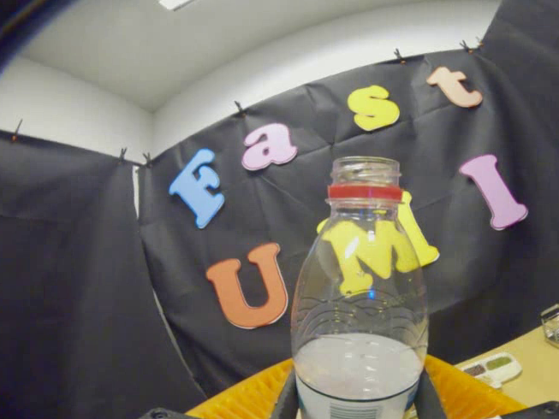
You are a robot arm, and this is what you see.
Query: Where along the depth axis is the orange ribbed mat at (474, 396), counting from the camera, in cm?
Result: about 6.3 cm
Query: Say how far the bottle at (359, 315) is from the surface at (212, 320). Answer in cm.
Result: about 102.3 cm
Query: Give the depth of the bottle at (359, 315) relative to the camera. Answer in cm.
Result: about 8.8 cm
Query: How distant is the small white case at (494, 368) from the surface at (331, 275), in cm?
Result: about 67.1 cm
Query: Looking at this photo, is the small white case at (494, 368) farther from the camera than the surface at (212, 320)?
Result: no
Query: Q: distance between the surface at (318, 179) and the orange ribbed mat at (474, 396), in cm?
Result: about 100.7 cm
Query: How far is the surface at (331, 275) from where the picture was taken, in cm?
Result: about 9.8 cm
